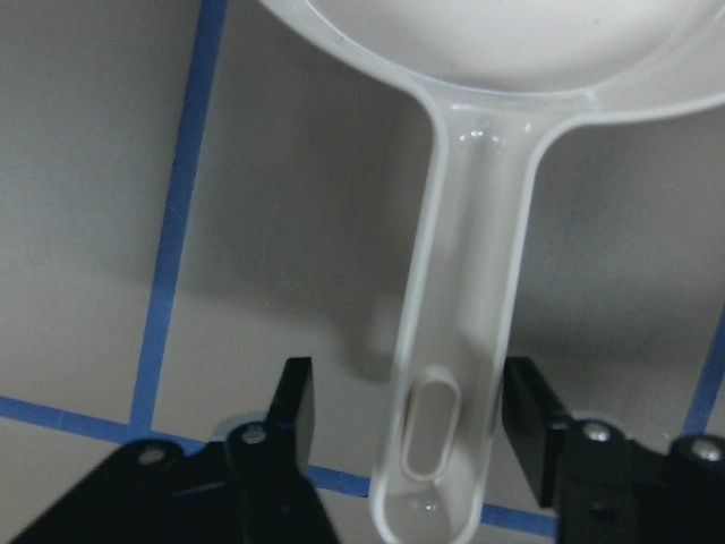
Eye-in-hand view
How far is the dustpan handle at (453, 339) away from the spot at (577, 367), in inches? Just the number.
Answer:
3.2
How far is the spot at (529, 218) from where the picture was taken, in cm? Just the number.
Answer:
21.4
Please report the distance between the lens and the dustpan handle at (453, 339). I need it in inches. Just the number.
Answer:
6.5
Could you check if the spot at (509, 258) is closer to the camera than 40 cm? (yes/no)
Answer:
yes
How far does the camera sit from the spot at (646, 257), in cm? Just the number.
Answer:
21.5
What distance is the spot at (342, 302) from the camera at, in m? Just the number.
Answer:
0.217
